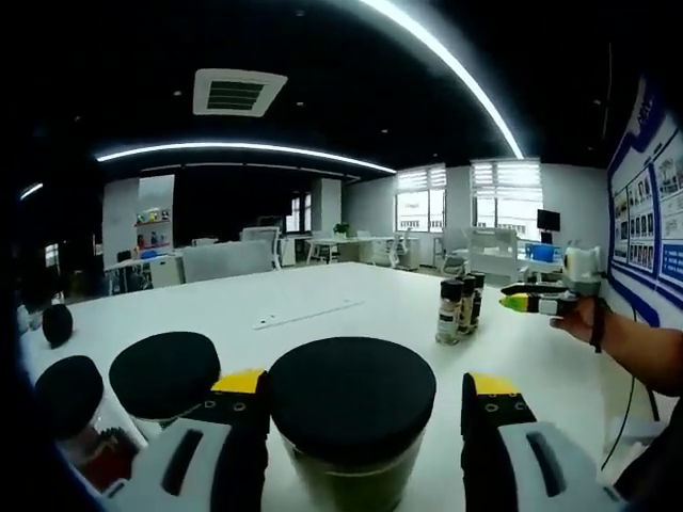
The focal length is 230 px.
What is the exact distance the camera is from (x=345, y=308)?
21.55 inches

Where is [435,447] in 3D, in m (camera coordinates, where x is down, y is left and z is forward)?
(0.164, -0.072, 0.157)

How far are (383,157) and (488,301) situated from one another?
4.710 meters

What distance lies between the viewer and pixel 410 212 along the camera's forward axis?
5.473 metres

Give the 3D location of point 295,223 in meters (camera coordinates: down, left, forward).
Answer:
(-1.384, 1.786, 5.912)

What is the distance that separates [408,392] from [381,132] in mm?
3963

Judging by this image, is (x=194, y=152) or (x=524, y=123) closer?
(x=524, y=123)

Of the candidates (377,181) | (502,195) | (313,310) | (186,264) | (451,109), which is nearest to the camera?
(313,310)

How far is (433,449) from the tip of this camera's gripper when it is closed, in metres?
0.138

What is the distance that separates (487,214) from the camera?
4042 mm

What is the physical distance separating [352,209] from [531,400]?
691.7 cm

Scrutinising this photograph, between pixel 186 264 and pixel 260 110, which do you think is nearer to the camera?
pixel 186 264

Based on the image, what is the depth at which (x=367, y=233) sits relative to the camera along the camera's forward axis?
5.472 metres

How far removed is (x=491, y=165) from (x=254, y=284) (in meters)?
4.831

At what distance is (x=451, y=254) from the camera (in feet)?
7.635

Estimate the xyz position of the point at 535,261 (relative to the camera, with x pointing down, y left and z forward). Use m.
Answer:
(-0.103, -1.518, 1.517)

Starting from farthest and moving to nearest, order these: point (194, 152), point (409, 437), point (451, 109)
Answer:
point (194, 152) → point (451, 109) → point (409, 437)

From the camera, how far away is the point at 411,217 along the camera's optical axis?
5.464 m

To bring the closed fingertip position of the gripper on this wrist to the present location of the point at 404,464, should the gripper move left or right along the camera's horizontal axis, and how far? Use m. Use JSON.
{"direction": "right", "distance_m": 0.024}

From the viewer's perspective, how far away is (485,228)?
1614 millimetres

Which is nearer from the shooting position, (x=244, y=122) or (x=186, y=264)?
(x=186, y=264)

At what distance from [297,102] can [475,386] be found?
306.9 cm

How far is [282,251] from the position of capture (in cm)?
524.3

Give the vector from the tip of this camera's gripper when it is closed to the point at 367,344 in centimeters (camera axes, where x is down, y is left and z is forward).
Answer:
(-0.8, -0.7, 0.9)

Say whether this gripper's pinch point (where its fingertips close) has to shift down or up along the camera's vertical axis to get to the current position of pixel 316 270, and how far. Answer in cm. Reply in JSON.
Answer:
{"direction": "up", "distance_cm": 6.6}

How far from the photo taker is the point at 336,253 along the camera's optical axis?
193.01 inches

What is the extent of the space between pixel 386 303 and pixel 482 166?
15.486 feet
